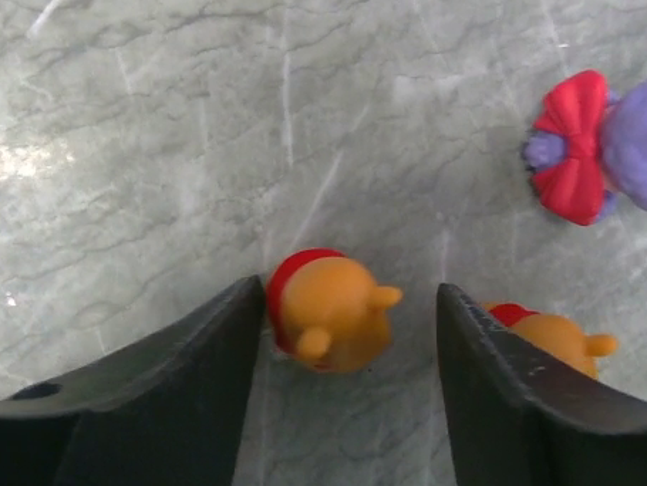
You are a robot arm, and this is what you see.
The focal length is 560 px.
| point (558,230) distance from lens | 177 mm |
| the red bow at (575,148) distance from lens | 153 mm |
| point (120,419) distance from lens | 71 mm |
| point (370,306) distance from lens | 120 mm |
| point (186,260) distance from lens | 153 mm |
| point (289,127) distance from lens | 156 mm |
